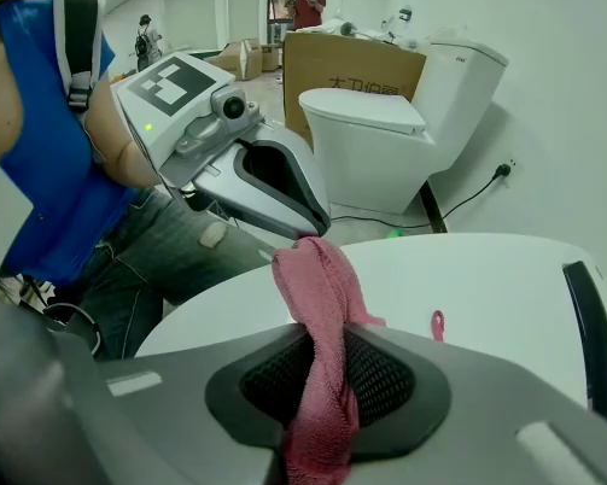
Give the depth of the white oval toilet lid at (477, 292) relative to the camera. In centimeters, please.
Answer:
I'd estimate 11 cm.
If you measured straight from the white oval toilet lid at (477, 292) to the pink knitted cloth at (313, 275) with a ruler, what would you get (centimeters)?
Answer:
That's roughly 14 cm.
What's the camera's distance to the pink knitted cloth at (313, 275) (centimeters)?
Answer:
Maybe 11 cm.
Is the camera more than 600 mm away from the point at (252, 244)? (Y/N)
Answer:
N
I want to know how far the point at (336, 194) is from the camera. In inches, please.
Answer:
It's 31 in away.
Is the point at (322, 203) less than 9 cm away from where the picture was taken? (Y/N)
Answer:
N
